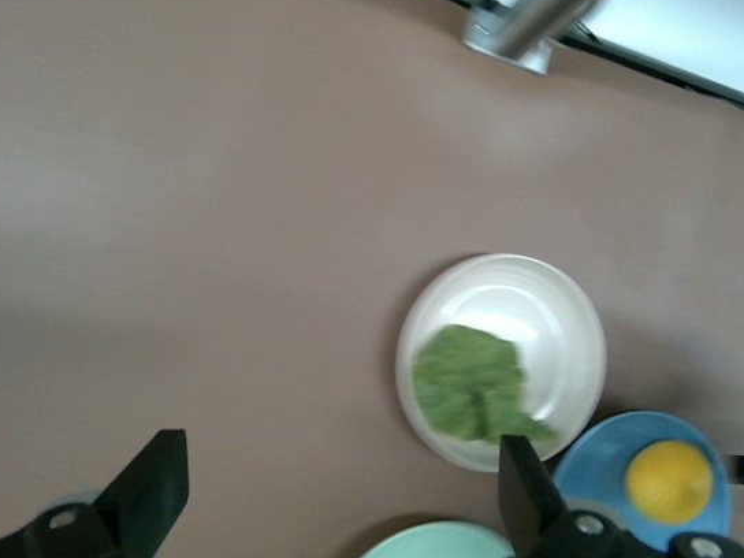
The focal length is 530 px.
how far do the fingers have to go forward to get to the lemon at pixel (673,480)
Close to 284 millimeters.
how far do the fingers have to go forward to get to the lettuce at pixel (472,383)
Close to 310 millimeters.
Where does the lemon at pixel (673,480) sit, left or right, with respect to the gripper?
The answer is right.
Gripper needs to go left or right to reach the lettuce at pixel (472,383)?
Right, judging by the image.
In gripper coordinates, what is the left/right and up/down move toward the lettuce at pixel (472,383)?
It's 96 millimeters right and 78 millimeters down in the gripper's frame.
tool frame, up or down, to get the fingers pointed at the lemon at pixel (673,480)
In the gripper's own frame, pointing straight at the lemon at pixel (673,480) requires the gripper to move down.
